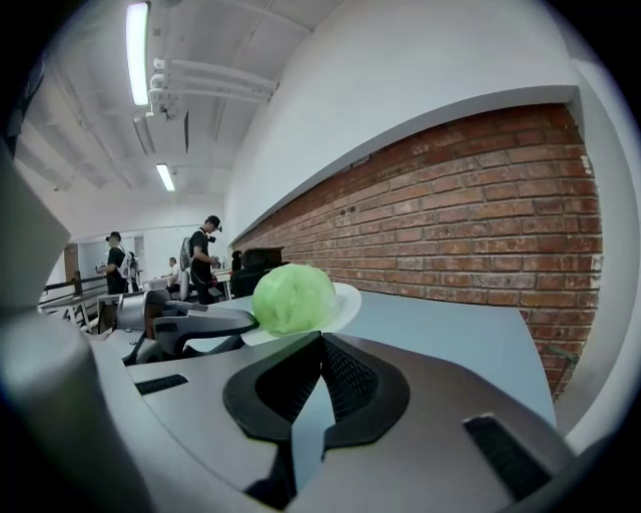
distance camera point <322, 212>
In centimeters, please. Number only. 95.9
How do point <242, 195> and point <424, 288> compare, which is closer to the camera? point <424, 288>
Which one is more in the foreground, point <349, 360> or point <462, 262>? point <349, 360>
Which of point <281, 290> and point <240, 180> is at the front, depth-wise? point <281, 290>
